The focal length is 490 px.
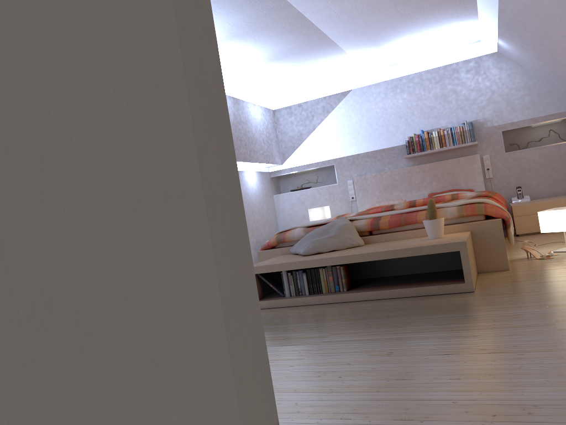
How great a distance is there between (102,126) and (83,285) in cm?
48

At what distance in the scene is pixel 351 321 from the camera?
8.76ft

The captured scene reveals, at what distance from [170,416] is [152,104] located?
0.88m

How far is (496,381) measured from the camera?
61.4 inches

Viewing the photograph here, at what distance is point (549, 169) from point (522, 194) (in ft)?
1.55

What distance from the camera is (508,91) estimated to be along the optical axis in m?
6.06

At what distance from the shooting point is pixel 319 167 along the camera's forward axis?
708cm

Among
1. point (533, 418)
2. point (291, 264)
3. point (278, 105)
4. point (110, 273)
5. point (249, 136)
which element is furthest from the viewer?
point (278, 105)

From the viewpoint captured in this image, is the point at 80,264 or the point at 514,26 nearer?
the point at 80,264

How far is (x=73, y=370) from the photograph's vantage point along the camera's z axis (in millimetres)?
1525

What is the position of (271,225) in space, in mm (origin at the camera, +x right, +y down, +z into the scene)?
(-174, 190, 7159)

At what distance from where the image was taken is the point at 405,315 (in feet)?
8.52

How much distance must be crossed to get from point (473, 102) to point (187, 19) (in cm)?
562

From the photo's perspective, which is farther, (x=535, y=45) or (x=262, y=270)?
(x=535, y=45)

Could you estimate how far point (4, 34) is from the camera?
1.56 m

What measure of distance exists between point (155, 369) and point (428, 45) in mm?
5587

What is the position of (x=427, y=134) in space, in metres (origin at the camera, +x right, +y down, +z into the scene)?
(1.85, -0.99, 6.27)

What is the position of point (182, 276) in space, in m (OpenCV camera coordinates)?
(-0.28, 0.18, 1.34)

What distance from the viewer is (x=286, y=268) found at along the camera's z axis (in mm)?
3361

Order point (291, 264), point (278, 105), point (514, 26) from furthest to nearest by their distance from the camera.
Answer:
1. point (278, 105)
2. point (514, 26)
3. point (291, 264)

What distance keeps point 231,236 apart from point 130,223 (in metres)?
0.29

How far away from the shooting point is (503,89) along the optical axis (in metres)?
6.08

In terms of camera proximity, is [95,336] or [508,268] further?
[508,268]
